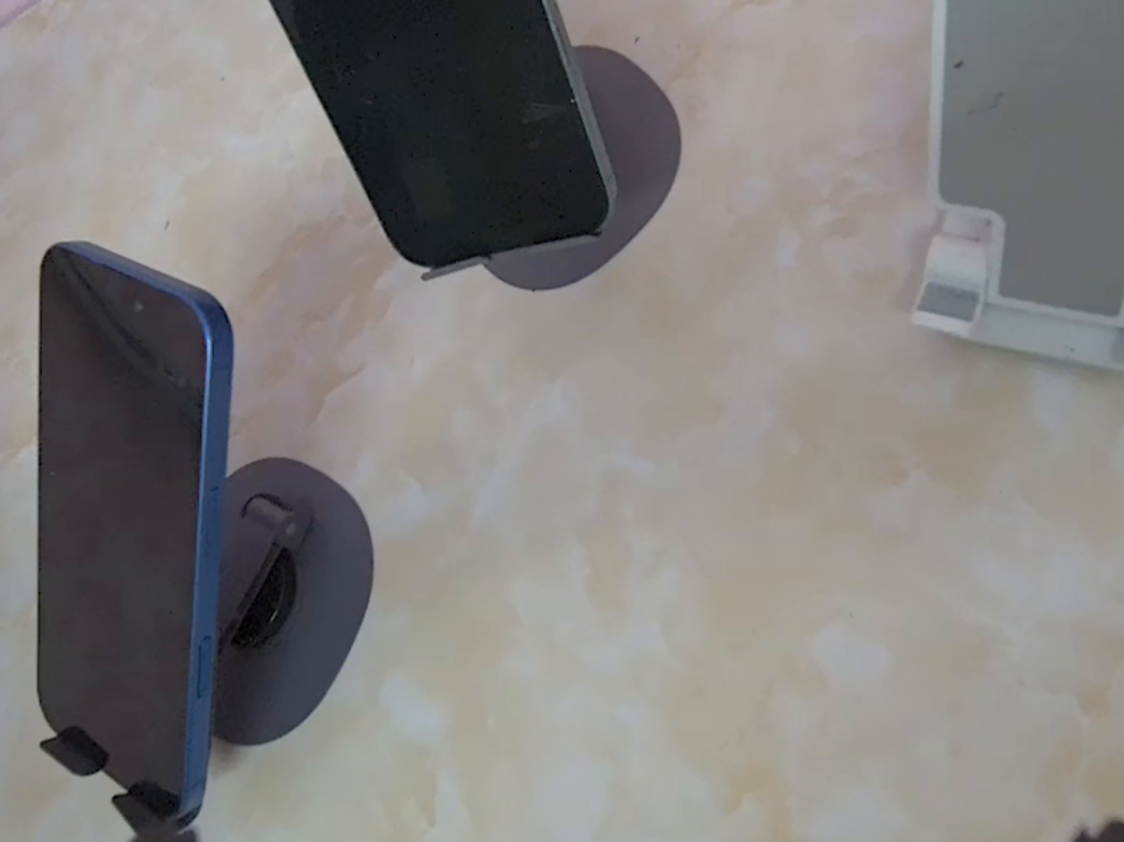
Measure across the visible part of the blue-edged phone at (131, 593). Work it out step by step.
True size: about 14.7 cm
Opposite edges: (129, 793), (136, 264)
Size in pixels = sqrt((136 - 129)^2 + (793 - 264)^2) = 529 px
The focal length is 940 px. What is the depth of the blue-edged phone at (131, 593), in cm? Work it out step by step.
Distance from the camera = focal length * true size / size in pixels = 940 * 14.7 / 529 = 26.1 cm
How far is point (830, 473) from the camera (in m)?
0.256
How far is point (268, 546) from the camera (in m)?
0.300
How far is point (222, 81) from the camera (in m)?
0.402
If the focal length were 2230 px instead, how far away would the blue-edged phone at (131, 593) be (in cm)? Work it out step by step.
Distance from the camera = focal length * true size / size in pixels = 2230 * 14.7 / 529 = 62.0 cm
